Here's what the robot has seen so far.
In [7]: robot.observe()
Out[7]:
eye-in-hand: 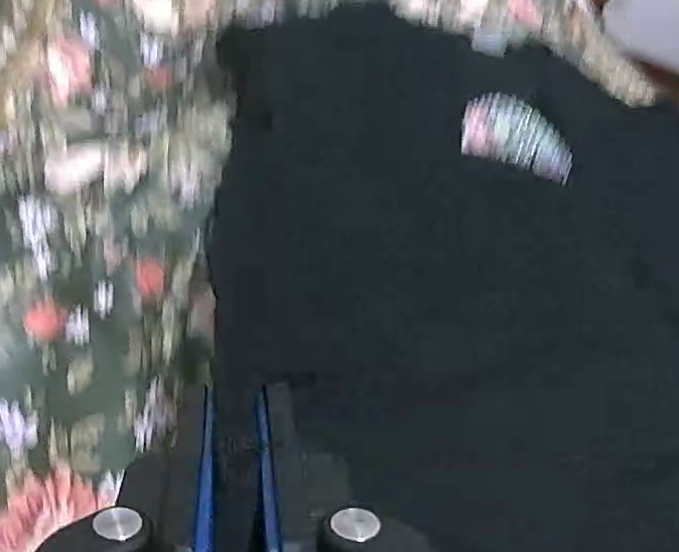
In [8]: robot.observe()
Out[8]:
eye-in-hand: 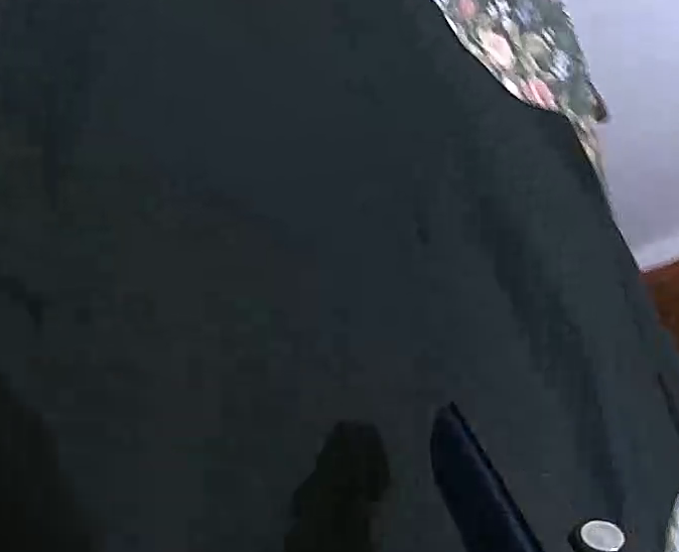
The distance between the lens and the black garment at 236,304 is 128 mm.
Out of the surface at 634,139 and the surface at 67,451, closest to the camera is the surface at 67,451.
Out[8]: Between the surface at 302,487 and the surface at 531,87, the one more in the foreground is the surface at 302,487.
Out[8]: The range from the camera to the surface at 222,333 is 123 mm.
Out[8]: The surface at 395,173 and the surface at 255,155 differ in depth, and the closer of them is the surface at 255,155.
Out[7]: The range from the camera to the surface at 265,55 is 370 mm.
